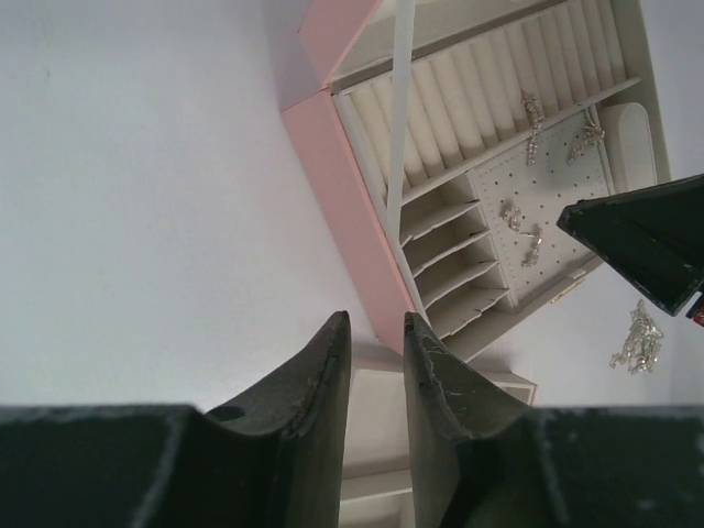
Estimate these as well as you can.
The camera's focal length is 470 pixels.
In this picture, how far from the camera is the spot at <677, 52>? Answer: ~43.5 centimeters
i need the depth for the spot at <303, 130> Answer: ~27.7 centimeters
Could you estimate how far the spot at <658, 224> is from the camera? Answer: ~22.2 centimeters
